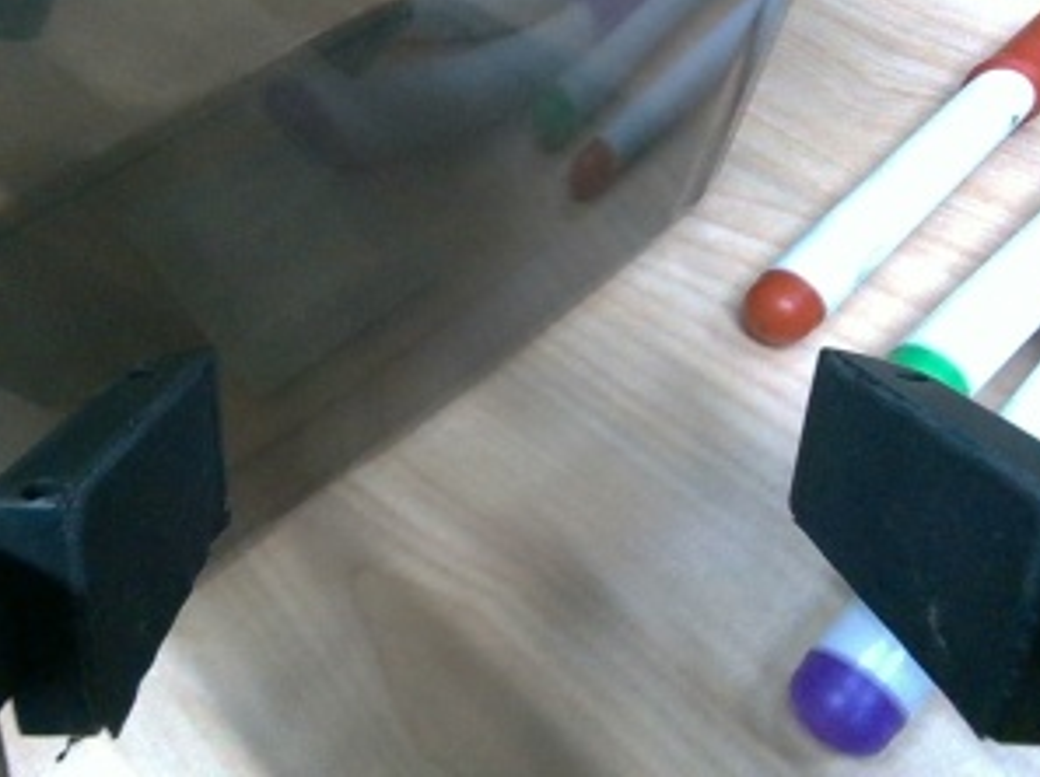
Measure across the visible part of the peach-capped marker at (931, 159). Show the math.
Actual span ≈ 1.4 cm
Endpoints: (909, 137), (956, 184)
Span in pixels = √((956 − 909)² + (184 − 137)²) = 66 px
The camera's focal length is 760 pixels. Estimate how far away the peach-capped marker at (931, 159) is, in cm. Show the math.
Distance from the camera = focal length × actual span / span in pixels = 760 × 1.4 / 66 = 16.1 cm
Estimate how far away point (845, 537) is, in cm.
8.6
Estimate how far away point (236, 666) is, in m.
0.135
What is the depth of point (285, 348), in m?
0.111
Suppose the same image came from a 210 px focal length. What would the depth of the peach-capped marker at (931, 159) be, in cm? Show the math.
Distance from the camera = focal length × actual span / span in pixels = 210 × 1.4 / 66 = 4.5 cm
